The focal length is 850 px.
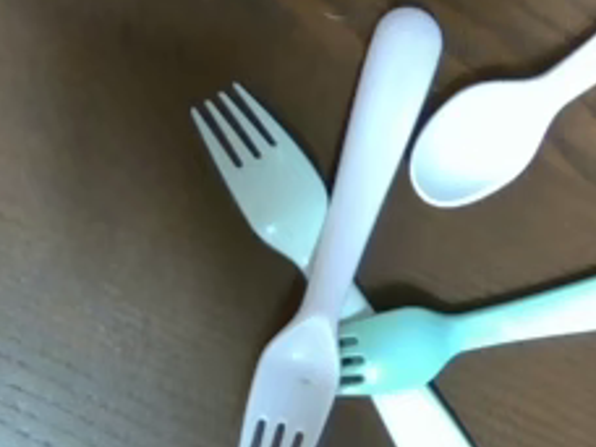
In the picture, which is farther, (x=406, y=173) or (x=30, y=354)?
(x=406, y=173)

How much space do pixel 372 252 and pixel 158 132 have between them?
7.8 centimetres

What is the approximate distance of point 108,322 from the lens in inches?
10.06

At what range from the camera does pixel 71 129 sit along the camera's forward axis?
254 millimetres

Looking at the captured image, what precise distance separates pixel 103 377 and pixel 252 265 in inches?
2.26

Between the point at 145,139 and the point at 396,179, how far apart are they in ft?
0.27

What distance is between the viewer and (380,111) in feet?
0.88

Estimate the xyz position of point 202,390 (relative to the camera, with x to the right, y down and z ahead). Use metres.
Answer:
(-0.030, 0.052, 0.262)

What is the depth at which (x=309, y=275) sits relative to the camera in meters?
0.26

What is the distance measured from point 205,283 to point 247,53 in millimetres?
73

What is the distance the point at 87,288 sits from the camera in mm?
254

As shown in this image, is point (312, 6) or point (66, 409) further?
point (312, 6)

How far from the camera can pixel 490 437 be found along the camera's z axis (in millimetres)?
284

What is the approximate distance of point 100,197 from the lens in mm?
256

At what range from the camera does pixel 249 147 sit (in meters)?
0.26

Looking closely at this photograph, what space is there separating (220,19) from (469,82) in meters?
0.08

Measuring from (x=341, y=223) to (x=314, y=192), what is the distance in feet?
0.04

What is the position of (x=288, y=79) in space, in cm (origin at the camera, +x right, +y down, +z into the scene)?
(-0.3, -4.5, 27.0)

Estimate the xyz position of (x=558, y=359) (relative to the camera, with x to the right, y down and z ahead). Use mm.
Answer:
(89, 47, 291)

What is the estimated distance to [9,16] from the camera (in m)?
0.25

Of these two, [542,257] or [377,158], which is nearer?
[377,158]
